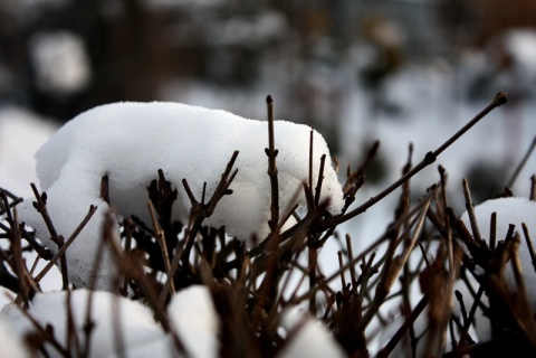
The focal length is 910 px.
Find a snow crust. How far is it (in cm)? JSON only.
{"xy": [179, 160], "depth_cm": 53.0}
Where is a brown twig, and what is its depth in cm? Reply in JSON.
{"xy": [422, 163], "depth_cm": 46.1}
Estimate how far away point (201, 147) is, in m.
0.525
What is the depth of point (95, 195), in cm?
54.2
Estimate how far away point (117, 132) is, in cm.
56.2
